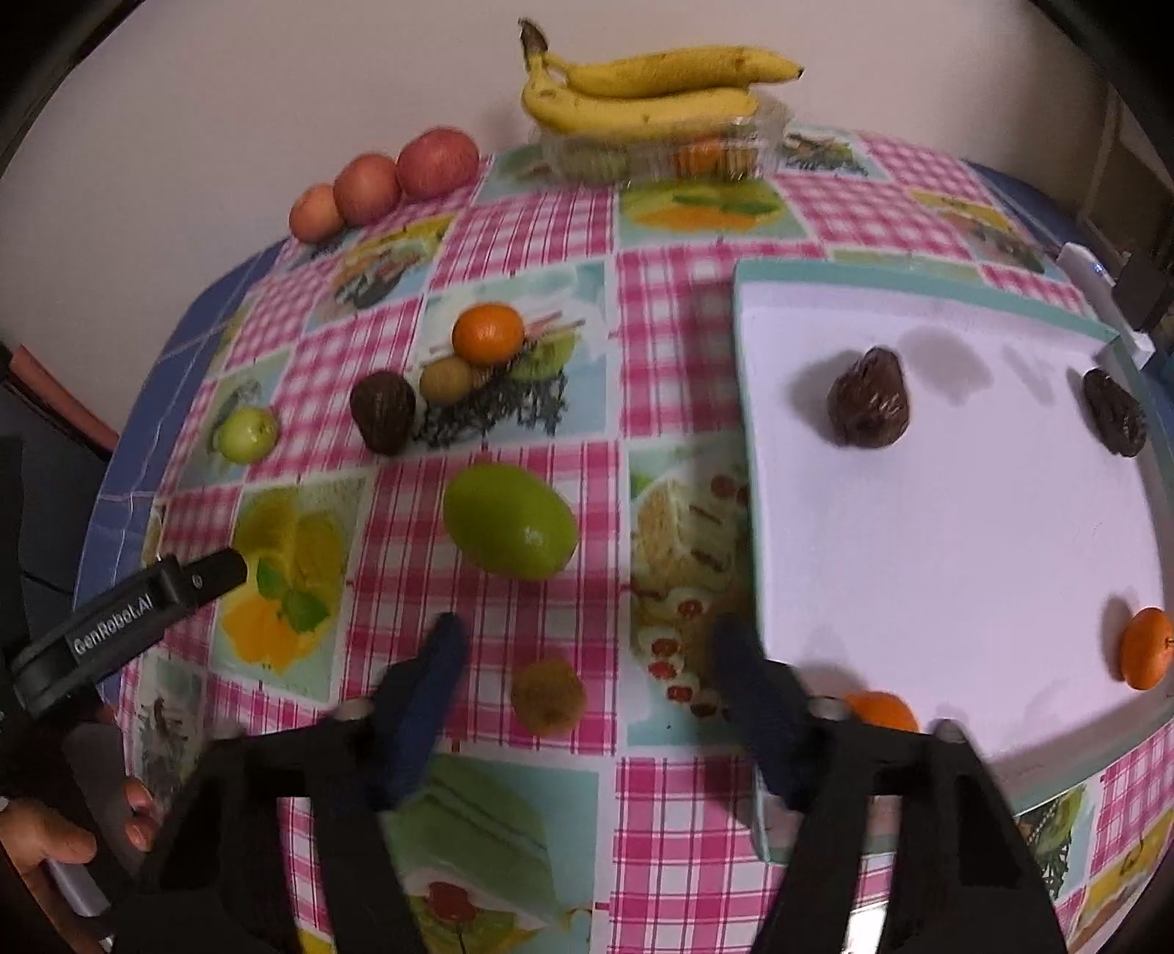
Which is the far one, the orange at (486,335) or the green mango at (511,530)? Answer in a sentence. Between the green mango at (511,530) and the orange at (486,335), the one that lies farther from the camera is the orange.
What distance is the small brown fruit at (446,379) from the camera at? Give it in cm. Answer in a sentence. The distance from the camera to the small brown fruit at (446,379) is 19.4 cm.
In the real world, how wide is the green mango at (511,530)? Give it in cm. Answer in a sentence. Measured across, the green mango at (511,530) comes to 5.0 cm.
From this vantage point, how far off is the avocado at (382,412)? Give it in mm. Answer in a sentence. The avocado at (382,412) appears at a camera distance of 189 mm.
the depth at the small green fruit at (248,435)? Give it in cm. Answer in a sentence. The range from the camera to the small green fruit at (248,435) is 21.0 cm.
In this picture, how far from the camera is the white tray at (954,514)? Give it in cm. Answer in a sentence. In this image, the depth of the white tray at (954,514) is roughly 13.2 cm.
